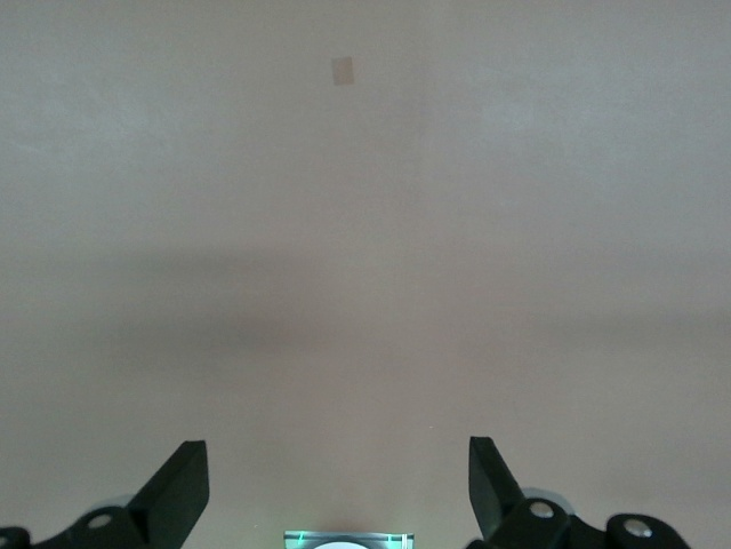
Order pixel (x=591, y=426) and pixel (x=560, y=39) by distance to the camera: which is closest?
Pixel (x=560, y=39).
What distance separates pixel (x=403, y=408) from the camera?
0.614 m.
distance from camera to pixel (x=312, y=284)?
0.571 m.
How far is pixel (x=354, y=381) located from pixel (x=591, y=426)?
0.337 m.
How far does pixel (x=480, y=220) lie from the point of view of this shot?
0.548 m.
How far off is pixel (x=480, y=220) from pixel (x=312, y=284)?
0.226 m.
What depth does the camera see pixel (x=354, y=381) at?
0.604 m.
